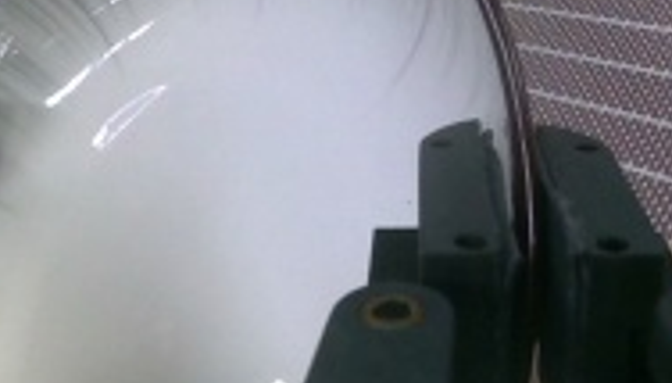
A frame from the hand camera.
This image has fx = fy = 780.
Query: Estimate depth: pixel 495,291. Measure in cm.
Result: around 7.5 centimetres
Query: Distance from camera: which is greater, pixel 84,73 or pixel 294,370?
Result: pixel 84,73
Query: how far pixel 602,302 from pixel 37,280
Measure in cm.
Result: around 16.1 centimetres
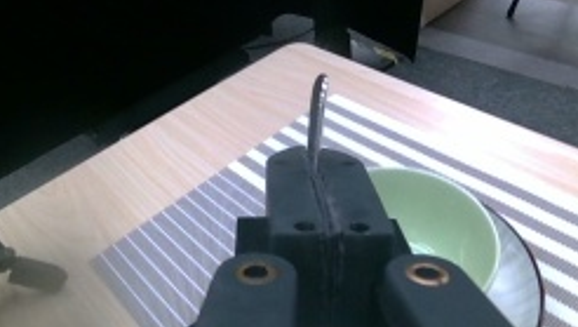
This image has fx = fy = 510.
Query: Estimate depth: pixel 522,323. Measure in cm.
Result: around 30.5 centimetres
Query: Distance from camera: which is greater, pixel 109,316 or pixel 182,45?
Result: pixel 182,45
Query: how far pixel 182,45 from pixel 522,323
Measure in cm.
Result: around 128.3 centimetres
